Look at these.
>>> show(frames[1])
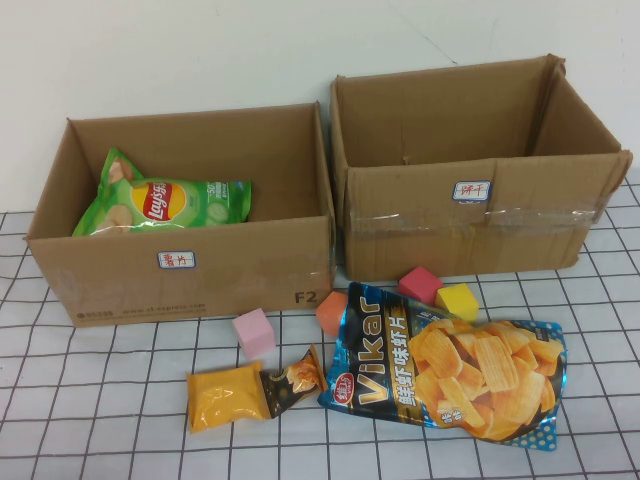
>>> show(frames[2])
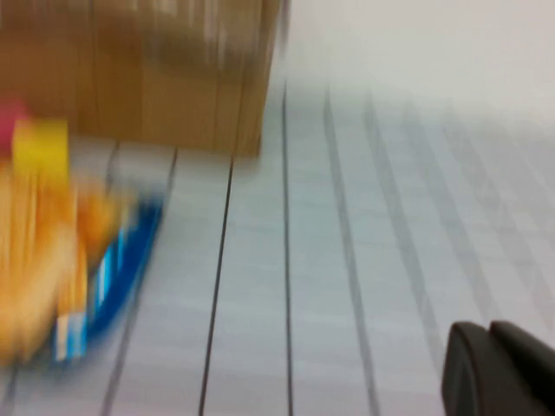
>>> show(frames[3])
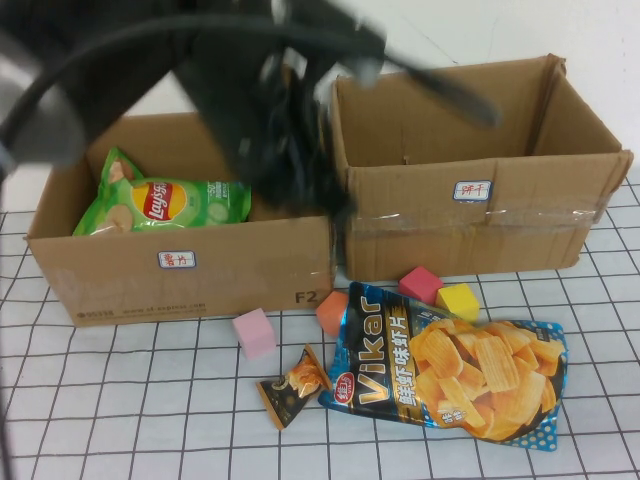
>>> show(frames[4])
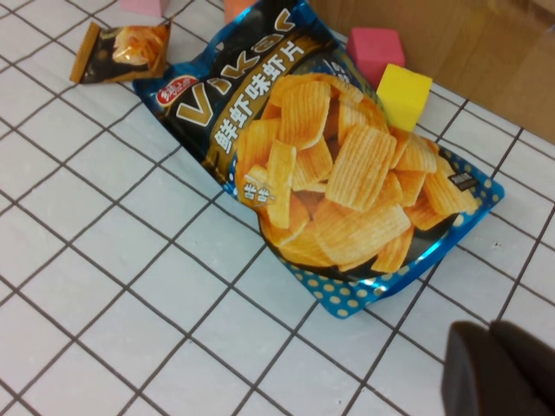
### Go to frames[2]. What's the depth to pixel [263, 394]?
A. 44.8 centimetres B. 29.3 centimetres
B

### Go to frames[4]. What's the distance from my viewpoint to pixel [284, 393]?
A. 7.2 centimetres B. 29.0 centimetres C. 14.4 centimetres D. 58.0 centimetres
B

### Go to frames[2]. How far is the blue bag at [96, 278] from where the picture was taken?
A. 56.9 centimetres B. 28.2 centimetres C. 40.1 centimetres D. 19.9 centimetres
B

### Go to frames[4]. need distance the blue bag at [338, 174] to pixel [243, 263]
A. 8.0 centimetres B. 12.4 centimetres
A

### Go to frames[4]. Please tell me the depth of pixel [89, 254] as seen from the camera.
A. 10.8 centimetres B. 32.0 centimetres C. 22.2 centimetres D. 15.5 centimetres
B

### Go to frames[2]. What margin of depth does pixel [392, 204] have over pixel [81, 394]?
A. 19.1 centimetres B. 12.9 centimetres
A

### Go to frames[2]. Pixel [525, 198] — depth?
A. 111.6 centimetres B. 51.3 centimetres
B

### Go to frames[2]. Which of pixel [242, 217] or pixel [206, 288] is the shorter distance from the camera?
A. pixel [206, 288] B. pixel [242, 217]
A

